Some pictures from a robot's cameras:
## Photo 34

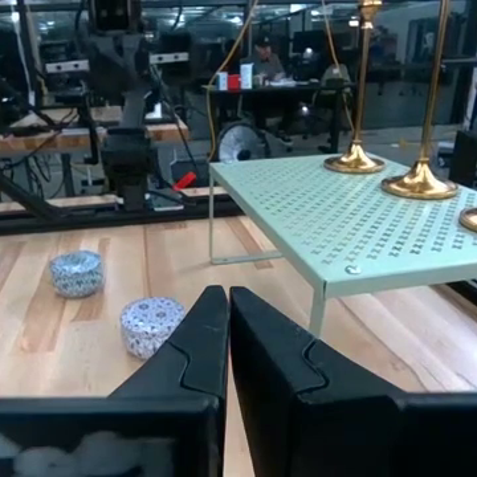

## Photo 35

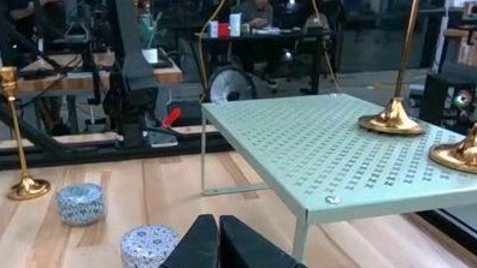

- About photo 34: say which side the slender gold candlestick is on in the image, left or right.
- right
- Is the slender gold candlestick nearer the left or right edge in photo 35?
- left
